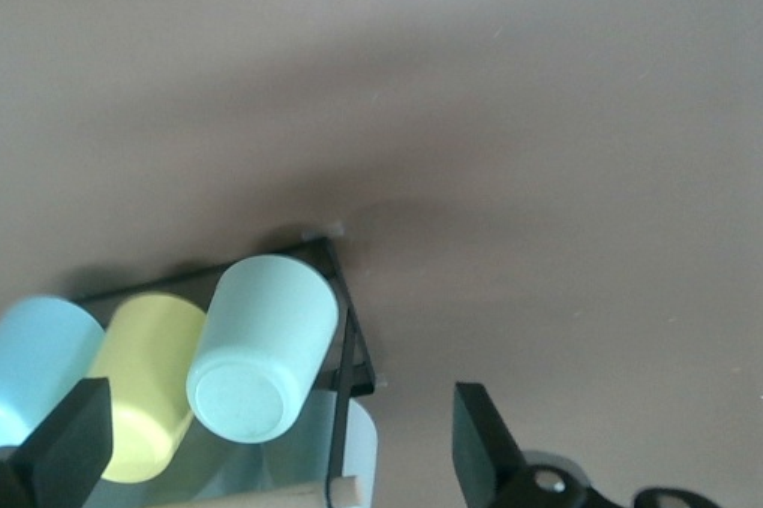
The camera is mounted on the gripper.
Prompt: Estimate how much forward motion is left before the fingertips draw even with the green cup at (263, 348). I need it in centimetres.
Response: about 11.3 centimetres

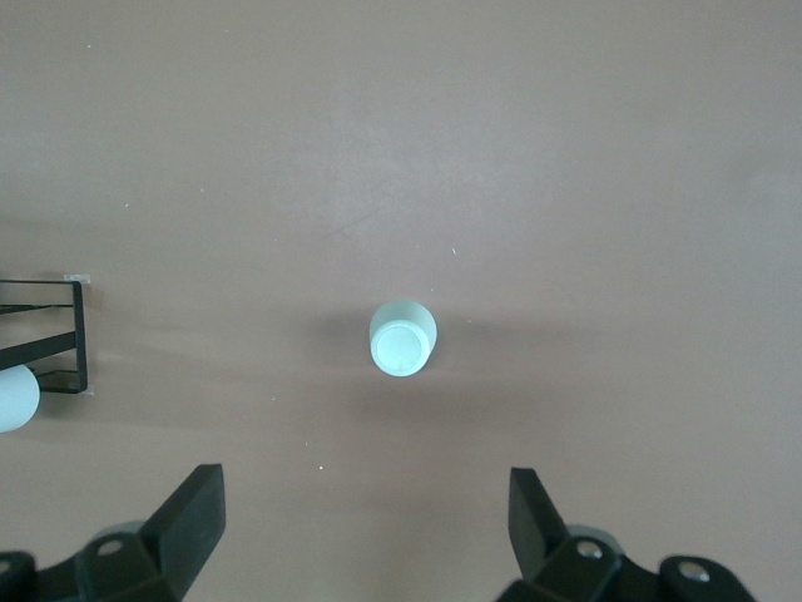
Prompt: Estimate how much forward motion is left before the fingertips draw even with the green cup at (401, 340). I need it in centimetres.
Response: about 30.5 centimetres

